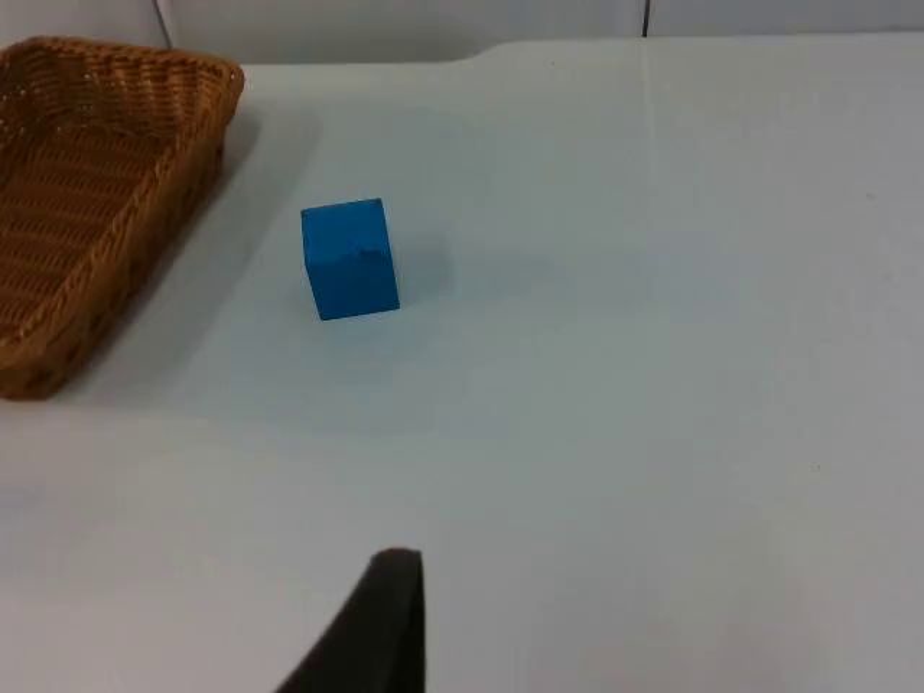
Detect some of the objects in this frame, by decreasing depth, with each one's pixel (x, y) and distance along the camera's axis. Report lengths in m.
brown wicker basket: [107, 150], 0.641 m
blue cube: [348, 259], 0.501 m

